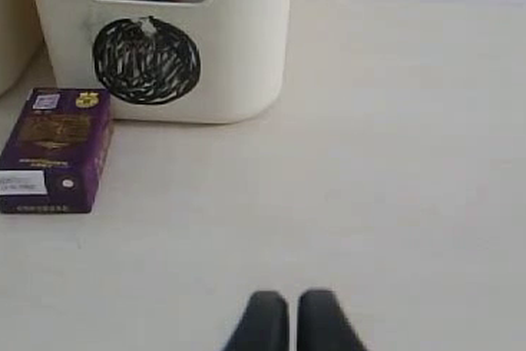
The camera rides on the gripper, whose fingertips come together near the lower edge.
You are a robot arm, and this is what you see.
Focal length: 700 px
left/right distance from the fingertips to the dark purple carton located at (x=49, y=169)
Left 0.134 m
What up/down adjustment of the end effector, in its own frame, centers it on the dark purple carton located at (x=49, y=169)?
Down 0.072 m
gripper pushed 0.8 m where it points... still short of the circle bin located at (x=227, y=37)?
No
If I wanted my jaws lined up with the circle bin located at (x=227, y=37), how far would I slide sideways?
Left 0.042 m
